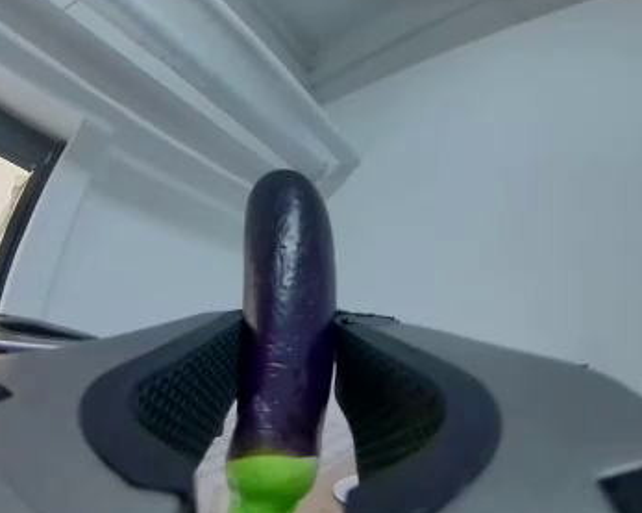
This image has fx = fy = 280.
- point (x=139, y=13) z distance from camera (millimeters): 506
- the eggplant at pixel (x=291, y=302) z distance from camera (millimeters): 109
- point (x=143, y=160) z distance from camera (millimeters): 920
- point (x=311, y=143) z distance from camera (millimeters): 1316
